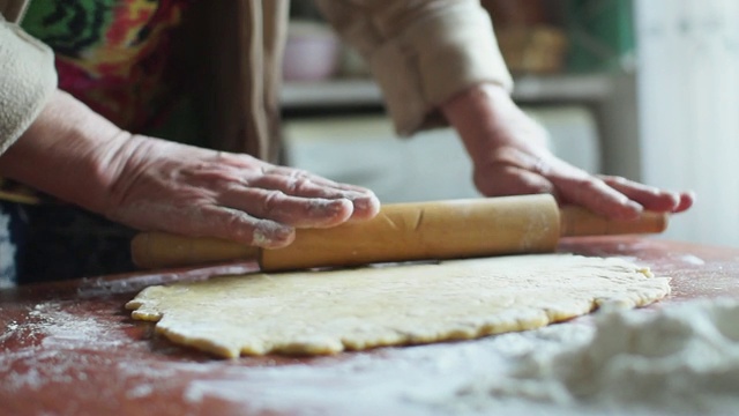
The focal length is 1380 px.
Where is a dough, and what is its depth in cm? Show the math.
Location: (389, 305)
Endpoints: (135, 314), (666, 282)
Size in pixels = sqrt((666 - 135)^2 + (314 - 282)^2) = 532 px
Actual size: about 33.8 cm
Distance = focal length * actual size / size in pixels = 1380 * 33.8 / 532 = 87.7 cm
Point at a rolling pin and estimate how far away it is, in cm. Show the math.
Location: (404, 237)
Endpoints: (136, 255), (663, 214)
Size in pixels = sqrt((663 - 136)^2 + (255 - 214)^2) = 529 px
Actual size: about 39.2 cm
Distance = focal length * actual size / size in pixels = 1380 * 39.2 / 529 = 102.3 cm
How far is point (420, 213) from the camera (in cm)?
103.0
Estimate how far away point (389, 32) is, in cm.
128.9
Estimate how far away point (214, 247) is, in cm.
101.6
